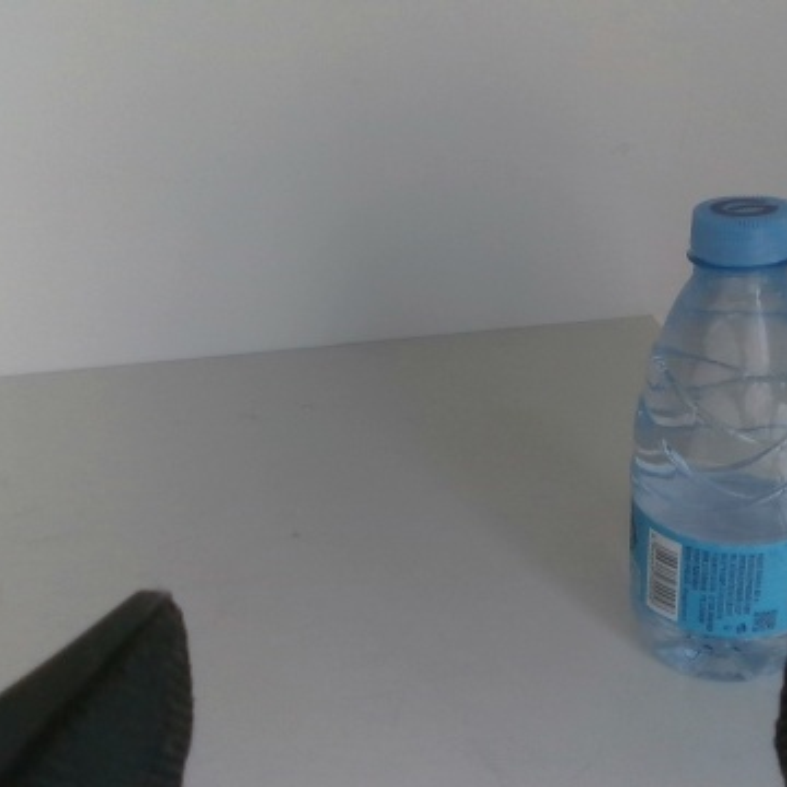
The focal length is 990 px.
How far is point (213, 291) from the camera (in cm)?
62.3
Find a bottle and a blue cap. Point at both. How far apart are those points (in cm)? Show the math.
Bottle: at (731, 460), depth ~ 31.6 cm
Blue cap: at (746, 228), depth ~ 29.7 cm
Gap across the image ~ 7.1 cm
Depth gap = 31.6 - 29.7 = 1.9 cm
Total distance = sqrt(gap across the image**2 + depth gap**2) = sqrt(7.1**2 + 1.9**2) = 7.3 cm
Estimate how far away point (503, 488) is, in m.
0.47
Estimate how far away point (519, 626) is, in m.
0.38
